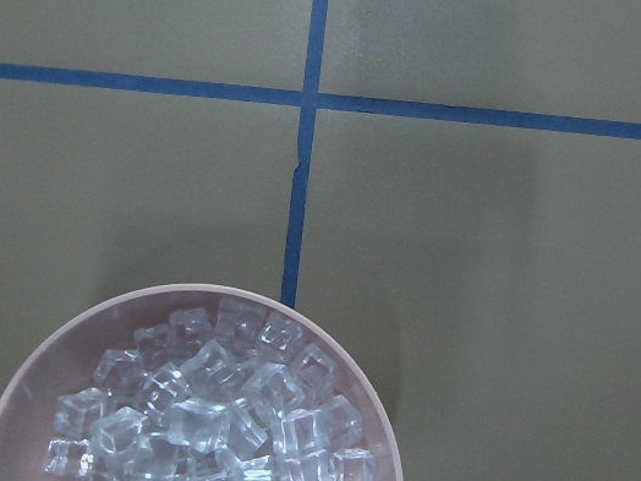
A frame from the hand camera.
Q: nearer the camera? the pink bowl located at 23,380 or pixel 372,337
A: The pink bowl located at 23,380 is closest.
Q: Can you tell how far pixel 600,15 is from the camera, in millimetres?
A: About 370 mm from the camera.
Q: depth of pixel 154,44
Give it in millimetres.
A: The camera is 380 mm from pixel 154,44.
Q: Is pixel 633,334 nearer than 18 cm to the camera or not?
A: No.
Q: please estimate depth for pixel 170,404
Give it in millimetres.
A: 312 mm.
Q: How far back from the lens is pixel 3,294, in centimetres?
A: Approximately 37.4 cm.
